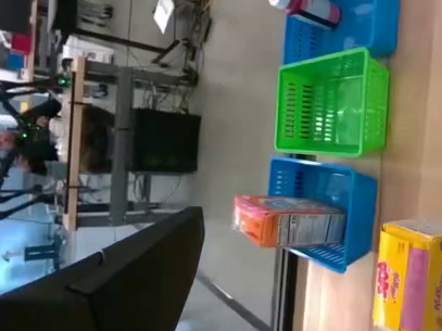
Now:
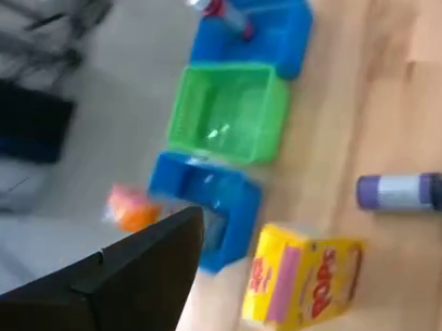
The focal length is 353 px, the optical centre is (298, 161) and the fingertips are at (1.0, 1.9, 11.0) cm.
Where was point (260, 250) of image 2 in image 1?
[382, 253]
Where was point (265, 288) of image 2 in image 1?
[394, 295]
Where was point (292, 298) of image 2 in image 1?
[427, 304]
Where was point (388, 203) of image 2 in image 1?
out of view
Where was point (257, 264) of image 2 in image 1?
[382, 268]
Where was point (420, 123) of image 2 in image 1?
out of view
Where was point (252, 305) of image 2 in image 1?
[382, 311]
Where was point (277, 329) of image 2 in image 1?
out of view
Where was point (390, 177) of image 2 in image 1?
out of view
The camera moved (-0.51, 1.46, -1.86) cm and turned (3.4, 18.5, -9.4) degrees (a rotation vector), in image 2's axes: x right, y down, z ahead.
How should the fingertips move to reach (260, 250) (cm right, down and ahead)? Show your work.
Match in image 1: (382, 253)
Lens distortion: small
Without the rotation = (382, 253) rotated by (-3.4, -18.5, 9.4) degrees = (249, 277)
Disparity in y = 277 − 250 = 27 px
Pixels from centre = 277 − 161 = 116 px
Depth = (focal length × move down − pixels from centre × move ahead) / disparity = (353 × 1.46 − 116 × (-1.86)) / 27 = (515.38 − (-215.76)) / 27 = 731.14 / 27 = 27.1 cm
Right of the camera = (x − centre x) × depth / focal length = (260 − 298) × 27.1 / 353 = -2.9 cm
Down from the camera = (y − centre y) × depth / focal length = (250 − 161) × 27.1 / 353 = 6.8 cm
Offset = (right, down, depth) − fingertips = (-2.9, 6.8, 27.1) − (1.0, 1.9, 11.0) = (-3.9, 4.9, 16.1) cm
Between the fingers? no
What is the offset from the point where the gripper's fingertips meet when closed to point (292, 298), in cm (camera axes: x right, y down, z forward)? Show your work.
Match in image 1: (427, 304)
Lens distortion: small
Without the rotation = (427, 304) rotated by (-3.4, -18.5, 9.4) degrees = (284, 331)
Disparity in y = 331 − 298 = 33 px
Pixels from centre = 331 − 161 = 170 px
Depth = (focal length × move down − pixels from centre × move ahead) / disparity = (353 × 1.46 − 170 × (-1.86)) / 33 = (515.38 − (-316.2)) / 33 = 831.58 / 33 = 25.2 cm
Right of the camera = (x − centre x) × depth / focal length = (292 − 298) × 25.2 / 353 = -0.4 cm
Down from the camera = (y − centre y) × depth / focal length = (298 − 161) × 25.2 / 353 = 9.8 cm
Offset = (right, down, depth) − fingertips = (-0.4, 9.8, 25.2) − (1.0, 1.9, 11.0) = (-1.4, 7.9, 14.2) cm
Between the fingers? no
